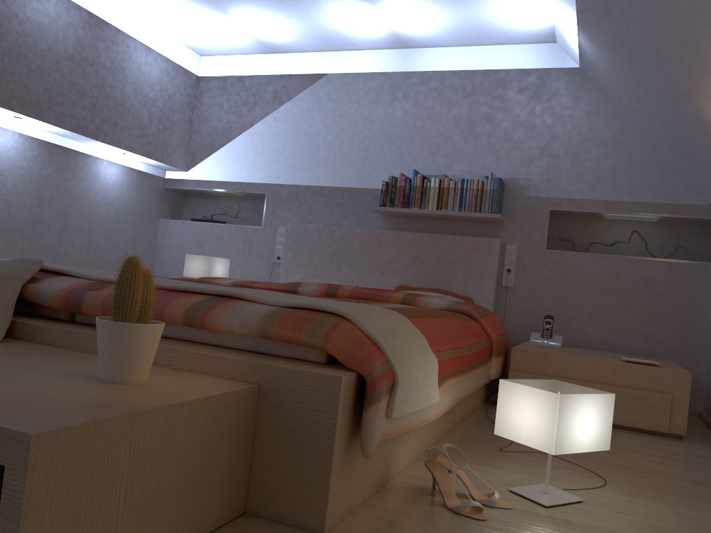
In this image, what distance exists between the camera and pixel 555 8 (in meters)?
3.69

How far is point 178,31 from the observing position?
189 inches

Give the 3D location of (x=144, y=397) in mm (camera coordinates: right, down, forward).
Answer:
(-411, 255, 1198)

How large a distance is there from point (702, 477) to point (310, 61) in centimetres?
394

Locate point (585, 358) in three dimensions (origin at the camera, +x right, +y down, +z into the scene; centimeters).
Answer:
(118, 47, 316)

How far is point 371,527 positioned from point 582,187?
3.25m

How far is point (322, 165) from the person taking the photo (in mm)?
4820

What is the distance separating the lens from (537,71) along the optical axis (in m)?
4.27

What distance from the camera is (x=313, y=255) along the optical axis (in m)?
4.68

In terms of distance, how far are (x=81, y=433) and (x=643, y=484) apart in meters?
1.88

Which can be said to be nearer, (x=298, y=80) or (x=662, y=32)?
(x=662, y=32)

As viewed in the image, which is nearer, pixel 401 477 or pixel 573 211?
pixel 401 477

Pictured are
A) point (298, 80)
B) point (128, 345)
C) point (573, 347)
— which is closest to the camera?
point (128, 345)

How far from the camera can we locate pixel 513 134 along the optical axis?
4304mm

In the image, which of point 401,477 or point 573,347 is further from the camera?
point 573,347

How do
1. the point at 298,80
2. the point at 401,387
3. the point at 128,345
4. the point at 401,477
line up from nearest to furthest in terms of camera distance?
the point at 128,345 → the point at 401,387 → the point at 401,477 → the point at 298,80

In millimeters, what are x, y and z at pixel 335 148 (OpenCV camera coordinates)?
(-154, -921, 4789)

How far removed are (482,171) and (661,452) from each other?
7.52ft

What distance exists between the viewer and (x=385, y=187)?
173 inches

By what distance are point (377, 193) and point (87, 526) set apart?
3818 millimetres

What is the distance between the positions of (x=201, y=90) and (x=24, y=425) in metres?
4.79

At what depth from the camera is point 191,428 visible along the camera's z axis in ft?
4.04

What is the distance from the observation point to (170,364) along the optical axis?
157 centimetres
